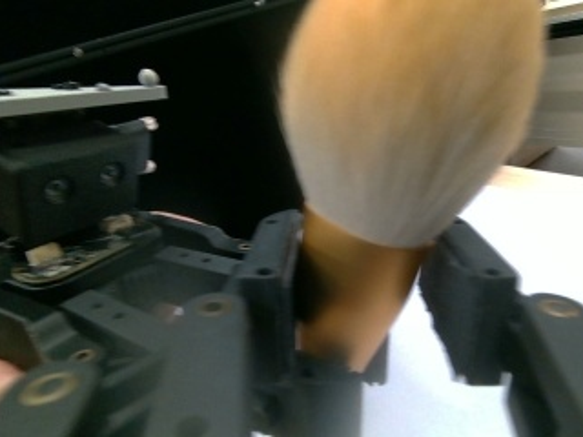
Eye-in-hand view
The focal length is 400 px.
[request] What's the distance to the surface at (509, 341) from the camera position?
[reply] 2.7 in
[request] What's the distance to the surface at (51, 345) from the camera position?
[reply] 4.2 in
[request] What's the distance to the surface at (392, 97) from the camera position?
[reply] 2.5 in
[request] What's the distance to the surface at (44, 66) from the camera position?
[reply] 38.5 in
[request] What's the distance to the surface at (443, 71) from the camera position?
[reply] 2.4 in
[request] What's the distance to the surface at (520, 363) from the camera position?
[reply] 2.6 in
